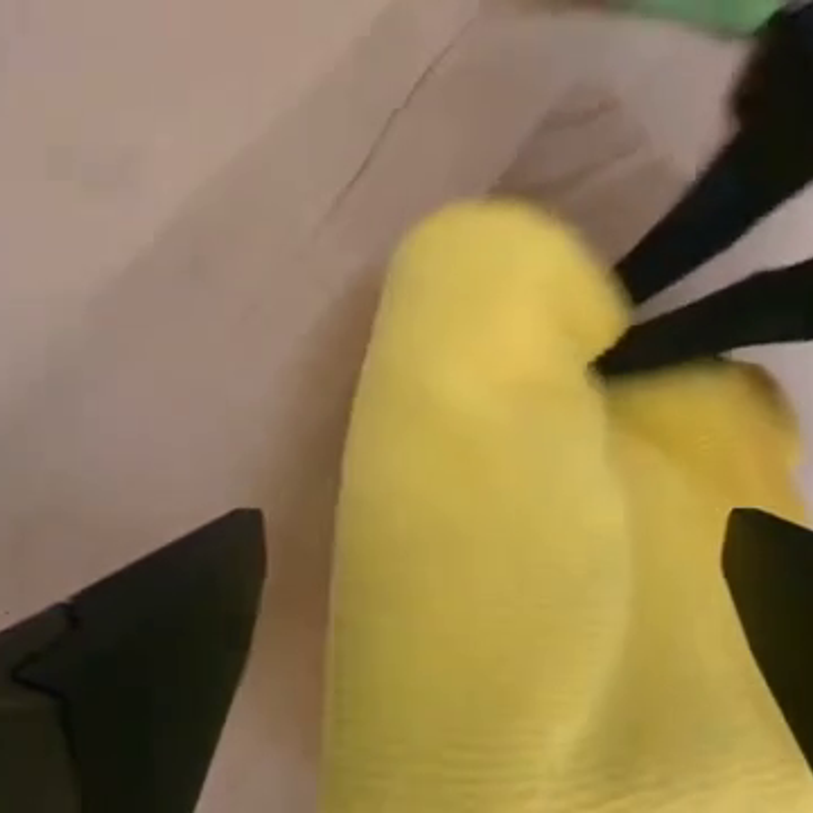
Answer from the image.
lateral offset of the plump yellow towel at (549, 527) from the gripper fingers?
right 0.9 cm
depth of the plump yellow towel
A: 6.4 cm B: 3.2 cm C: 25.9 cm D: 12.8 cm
D
